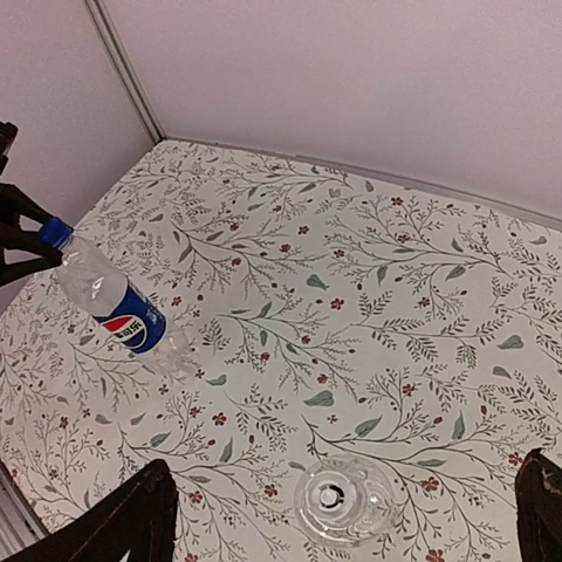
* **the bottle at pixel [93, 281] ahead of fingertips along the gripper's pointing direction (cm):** 23.0
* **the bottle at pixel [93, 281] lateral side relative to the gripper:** left
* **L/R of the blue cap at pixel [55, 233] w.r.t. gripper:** left
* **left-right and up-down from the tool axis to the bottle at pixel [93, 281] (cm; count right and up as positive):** [-22.9, -5.2]
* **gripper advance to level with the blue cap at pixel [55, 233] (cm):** 21.7
